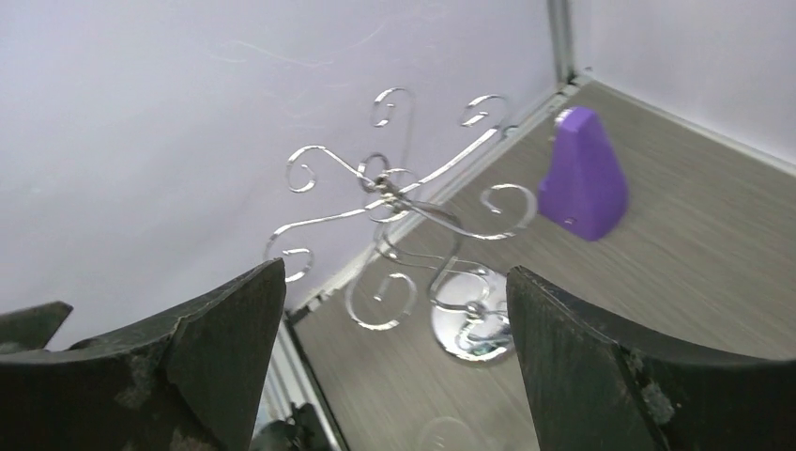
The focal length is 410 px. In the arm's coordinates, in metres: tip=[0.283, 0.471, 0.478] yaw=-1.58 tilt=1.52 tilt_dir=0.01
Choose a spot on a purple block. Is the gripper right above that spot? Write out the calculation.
Purple block: at (584, 183)
Going straight down, the gripper lands at: (542, 447)
Error right in the image ≈ 0.122 m
Error up in the image ≈ 0.281 m
Image right, in the arm's axes = (cos(yaw), sin(yaw)) = (cos(-1.58), sin(-1.58)) = (-0.009, -1.000)
Image up, in the arm's axes = (-sin(yaw), cos(yaw)) = (1.000, -0.009)
Move = error right * image right + error up * image up = 0.122 * (-0.009, -1.000) + 0.281 * (1.000, -0.009) = (0.280, -0.125) m
Goal = tip + move = (0.283, 0.471) + (0.280, -0.125) = (0.563, 0.346) m
Length of the move = sqrt(0.280^2 + (-0.125)^2) = 0.307 m
Lined up (within 0.02 m)? 0.307 >= 0.02, so no
